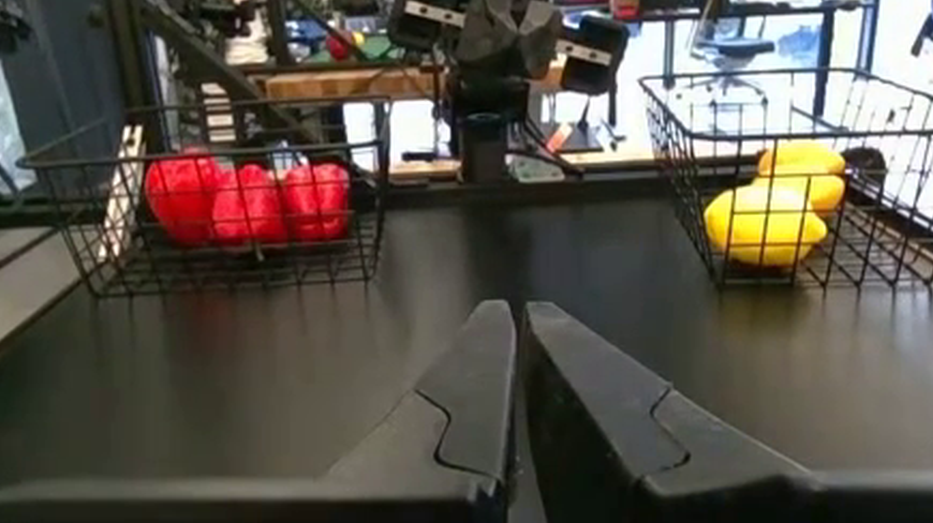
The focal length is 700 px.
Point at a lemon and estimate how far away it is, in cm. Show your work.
Position in the image: (764, 228)
Edges: (706, 226), (824, 226)
Apparent span = 824 - 706 = 118 px
Actual span ≈ 8.9 cm
Distance = focal length * actual span / apparent span = 700 * 8.9 / 118 = 52.8 cm
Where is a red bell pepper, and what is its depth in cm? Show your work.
Position in the image: (312, 183)
Edges: (314, 166), (318, 239)
Apparent span = sqrt((318 - 314)^2 + (239 - 166)^2) = 73 px
Actual span ≈ 7.4 cm
Distance = focal length * actual span / apparent span = 700 * 7.4 / 73 = 71.0 cm
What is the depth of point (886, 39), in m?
3.70
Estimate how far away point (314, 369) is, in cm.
44.3
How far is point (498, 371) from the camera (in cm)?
8.0
